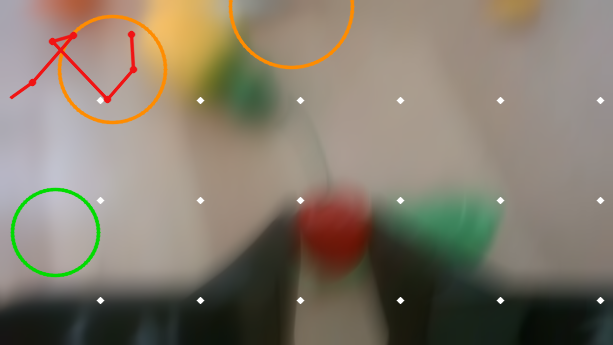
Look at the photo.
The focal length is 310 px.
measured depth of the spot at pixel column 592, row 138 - 13.6 cm
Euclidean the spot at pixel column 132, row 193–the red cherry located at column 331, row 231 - 14.2 cm
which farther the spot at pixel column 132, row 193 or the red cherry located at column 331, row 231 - the spot at pixel column 132, row 193
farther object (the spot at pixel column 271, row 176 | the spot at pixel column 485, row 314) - the spot at pixel column 271, row 176
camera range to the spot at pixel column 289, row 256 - 7.4 cm
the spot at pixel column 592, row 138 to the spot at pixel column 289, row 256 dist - 14.9 cm
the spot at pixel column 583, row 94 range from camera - 14.1 cm
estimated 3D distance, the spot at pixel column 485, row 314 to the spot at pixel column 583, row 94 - 14.9 cm
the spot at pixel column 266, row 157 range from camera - 16.7 cm
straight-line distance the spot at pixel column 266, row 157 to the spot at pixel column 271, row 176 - 1.1 cm
